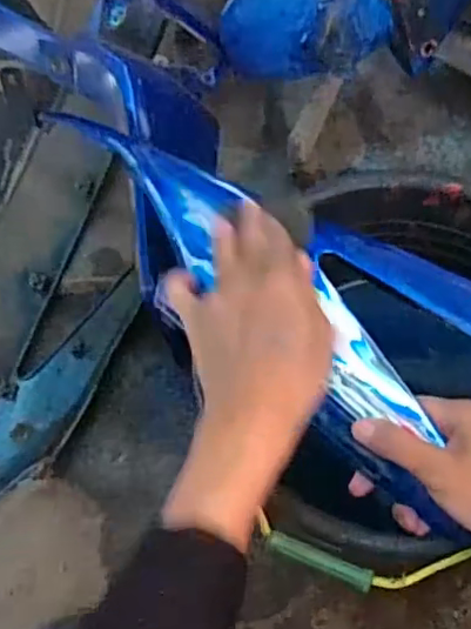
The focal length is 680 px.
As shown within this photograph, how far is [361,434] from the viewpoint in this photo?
432mm

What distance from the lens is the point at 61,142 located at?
2.793ft

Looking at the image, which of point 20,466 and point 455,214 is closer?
point 455,214

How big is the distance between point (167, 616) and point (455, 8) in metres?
0.723

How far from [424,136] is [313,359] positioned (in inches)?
23.60

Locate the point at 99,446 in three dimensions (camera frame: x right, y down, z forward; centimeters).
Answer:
(-15.2, 15.1, 78.2)

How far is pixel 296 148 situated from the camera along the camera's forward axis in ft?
2.569

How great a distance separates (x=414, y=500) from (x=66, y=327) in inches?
20.66

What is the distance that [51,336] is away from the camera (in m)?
0.833

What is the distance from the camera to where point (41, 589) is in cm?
71.8

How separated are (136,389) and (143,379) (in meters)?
0.015

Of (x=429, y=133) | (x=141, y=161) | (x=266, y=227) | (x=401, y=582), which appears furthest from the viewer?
(x=429, y=133)

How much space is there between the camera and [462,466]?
398mm

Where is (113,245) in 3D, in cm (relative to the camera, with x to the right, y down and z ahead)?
(-14.5, -8.2, 86.6)

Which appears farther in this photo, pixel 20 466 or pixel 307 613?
pixel 20 466

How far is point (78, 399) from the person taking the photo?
0.807 m

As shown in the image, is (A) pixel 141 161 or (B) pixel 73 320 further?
(B) pixel 73 320

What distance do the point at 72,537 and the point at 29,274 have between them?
0.309 metres

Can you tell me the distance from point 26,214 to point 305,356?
535 mm

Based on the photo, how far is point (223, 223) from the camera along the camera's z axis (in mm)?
509

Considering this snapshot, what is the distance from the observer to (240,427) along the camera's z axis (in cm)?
38.5

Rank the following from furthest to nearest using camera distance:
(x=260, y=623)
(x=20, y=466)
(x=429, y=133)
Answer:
(x=429, y=133) → (x=20, y=466) → (x=260, y=623)

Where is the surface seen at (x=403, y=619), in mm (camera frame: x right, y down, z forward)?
(170, 310, 648)
